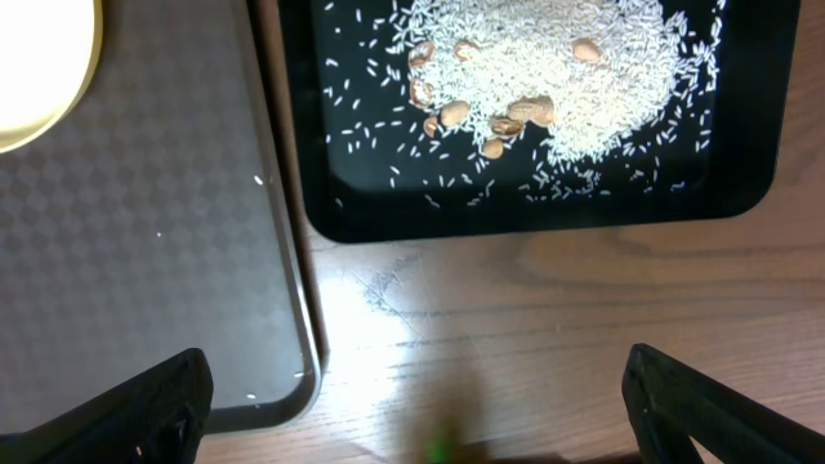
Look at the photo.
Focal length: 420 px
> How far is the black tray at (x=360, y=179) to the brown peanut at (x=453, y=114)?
0.073 meters
